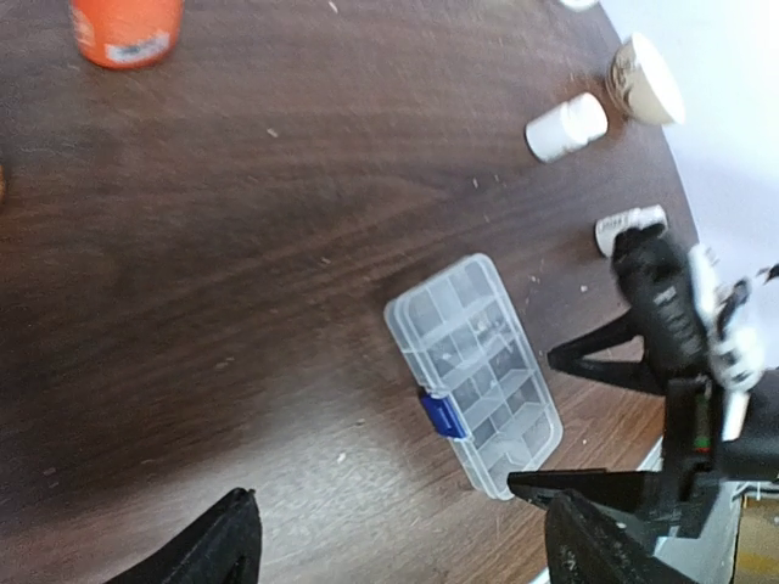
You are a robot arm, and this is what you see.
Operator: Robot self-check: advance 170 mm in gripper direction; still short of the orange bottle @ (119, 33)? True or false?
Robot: False.
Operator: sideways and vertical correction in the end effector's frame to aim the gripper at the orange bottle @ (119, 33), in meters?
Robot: You'd move 0.125 m left and 0.144 m up.
